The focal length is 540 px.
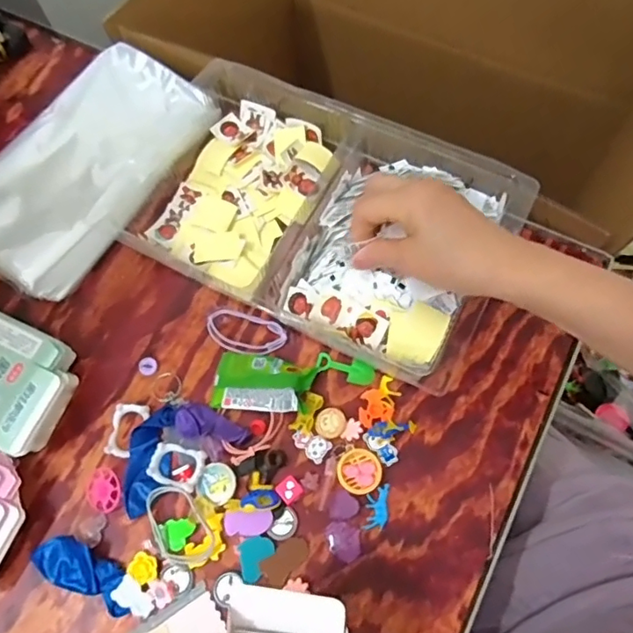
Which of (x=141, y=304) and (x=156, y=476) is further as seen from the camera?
(x=141, y=304)

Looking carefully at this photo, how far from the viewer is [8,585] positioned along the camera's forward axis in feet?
1.322

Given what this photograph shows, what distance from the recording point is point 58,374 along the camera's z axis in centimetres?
41.9

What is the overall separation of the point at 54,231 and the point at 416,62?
597 millimetres

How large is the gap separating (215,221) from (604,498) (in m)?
0.421

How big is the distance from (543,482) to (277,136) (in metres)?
0.407

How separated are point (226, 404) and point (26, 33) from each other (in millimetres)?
497

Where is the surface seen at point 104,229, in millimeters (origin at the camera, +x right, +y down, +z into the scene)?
(-180, -73, 461)

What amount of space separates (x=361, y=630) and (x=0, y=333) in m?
0.350

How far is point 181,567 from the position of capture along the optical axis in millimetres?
395

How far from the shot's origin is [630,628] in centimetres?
37.1

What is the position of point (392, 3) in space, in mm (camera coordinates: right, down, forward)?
(108, -443, 770)

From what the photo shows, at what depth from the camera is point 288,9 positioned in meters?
0.853

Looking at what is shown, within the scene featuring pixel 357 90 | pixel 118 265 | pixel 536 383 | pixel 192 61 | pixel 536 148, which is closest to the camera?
pixel 536 383

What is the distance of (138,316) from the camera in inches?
18.88

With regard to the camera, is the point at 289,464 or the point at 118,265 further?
the point at 118,265

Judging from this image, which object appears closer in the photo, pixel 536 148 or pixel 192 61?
pixel 192 61

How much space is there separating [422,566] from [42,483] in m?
0.297

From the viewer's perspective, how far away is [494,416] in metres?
0.430

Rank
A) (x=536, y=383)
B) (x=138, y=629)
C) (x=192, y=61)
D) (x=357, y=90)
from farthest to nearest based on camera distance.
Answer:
(x=357, y=90) > (x=192, y=61) > (x=536, y=383) > (x=138, y=629)

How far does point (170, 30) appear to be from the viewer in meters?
0.676

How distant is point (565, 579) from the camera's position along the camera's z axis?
447mm

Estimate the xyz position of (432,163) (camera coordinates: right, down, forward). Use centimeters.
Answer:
(10.3, -13.6, 48.3)
